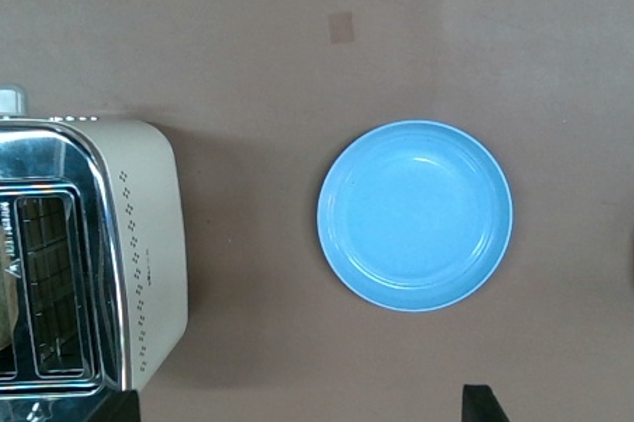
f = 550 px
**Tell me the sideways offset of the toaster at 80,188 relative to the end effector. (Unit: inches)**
7.0 in left to line up with the toaster at 80,188.

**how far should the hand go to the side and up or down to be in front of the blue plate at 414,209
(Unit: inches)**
Move 3.4 in right and 0.4 in up.

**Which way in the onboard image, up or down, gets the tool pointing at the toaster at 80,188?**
Move the hand up.

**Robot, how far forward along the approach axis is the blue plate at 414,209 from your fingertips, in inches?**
16.1 in or so.

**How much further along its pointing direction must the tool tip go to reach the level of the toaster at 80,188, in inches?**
Something like 9.1 in.

